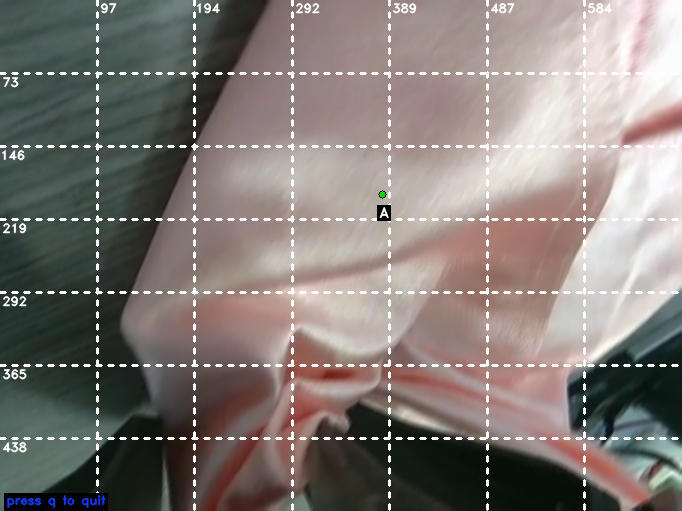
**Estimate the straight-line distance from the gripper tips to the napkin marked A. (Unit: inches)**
2.4 inches

